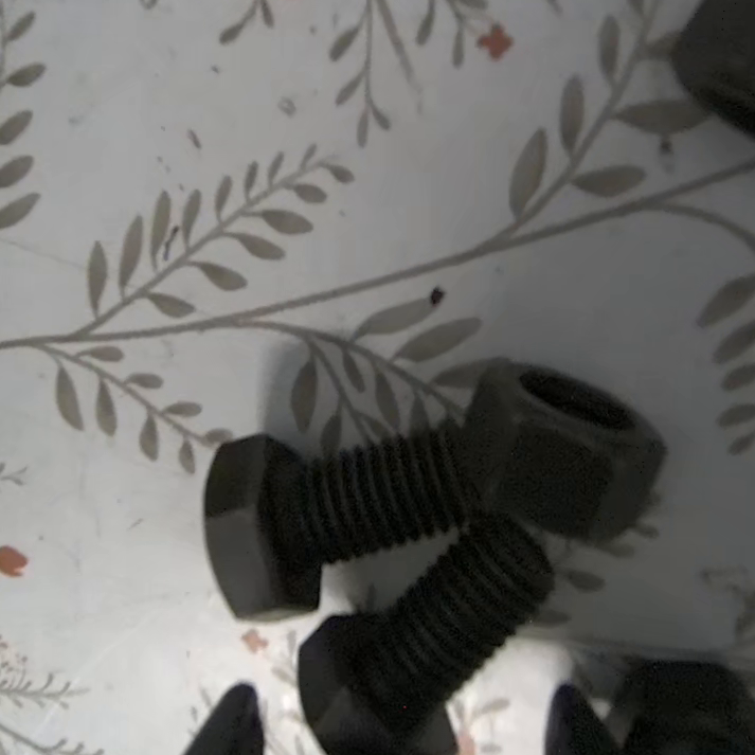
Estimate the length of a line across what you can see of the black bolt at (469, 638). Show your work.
Actual span ≈ 3.5 cm
Opposite edges: (319, 740), (554, 581)
Span in pixels = √((554 − 319)² + (740 − 581)²) = 284 px
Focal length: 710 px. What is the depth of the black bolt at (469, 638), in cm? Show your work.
Distance from the camera = focal length × actual span ÷ span in pixels = 710 × 3.5 ÷ 284 = 8.8 cm
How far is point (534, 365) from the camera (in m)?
0.096
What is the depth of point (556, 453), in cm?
7.7
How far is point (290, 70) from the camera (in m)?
0.100
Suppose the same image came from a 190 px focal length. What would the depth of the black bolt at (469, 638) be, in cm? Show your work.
Distance from the camera = focal length × actual span ÷ span in pixels = 190 × 3.5 ÷ 284 = 2.3 cm
